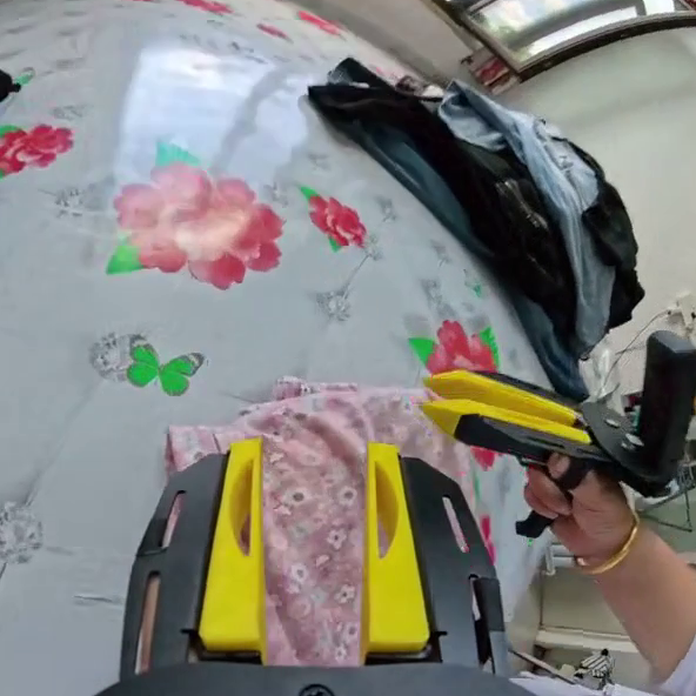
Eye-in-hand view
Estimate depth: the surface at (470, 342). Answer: about 18.6in
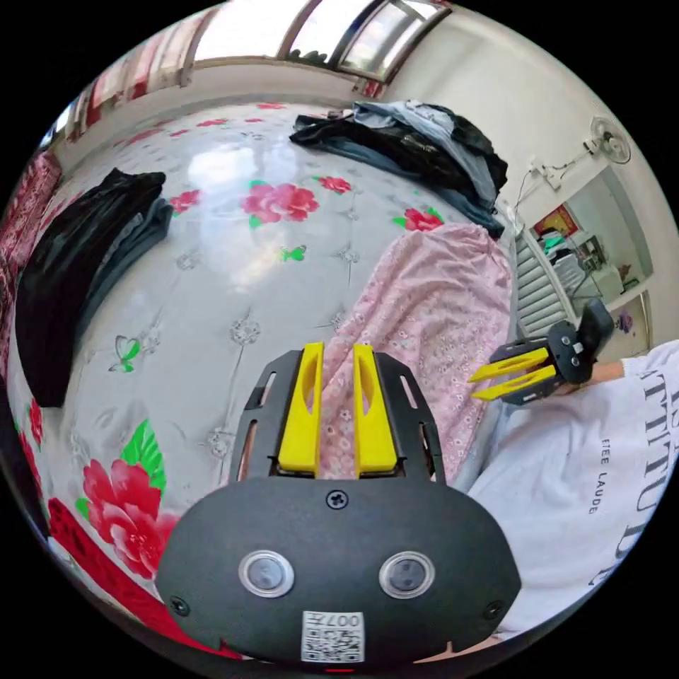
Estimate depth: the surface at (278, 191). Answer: about 12.0in
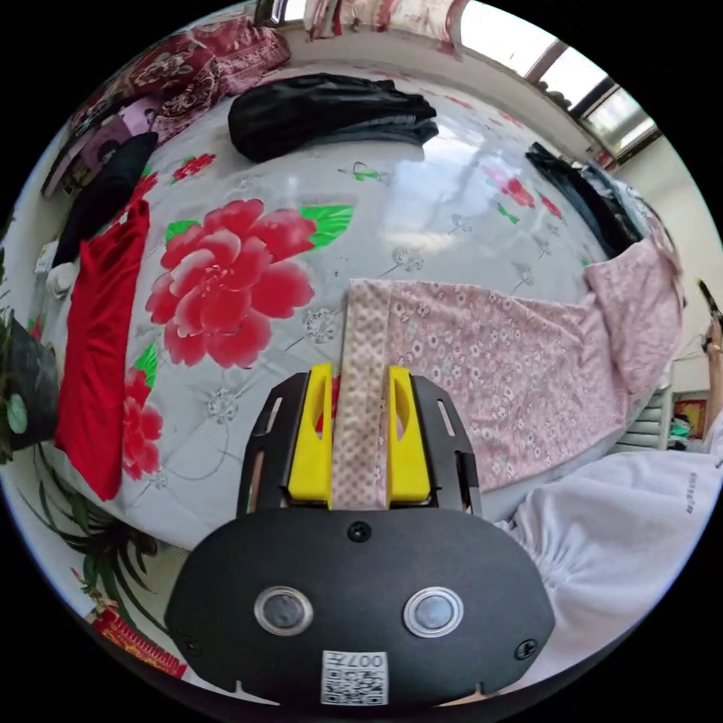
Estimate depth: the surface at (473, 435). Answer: about 7.8in
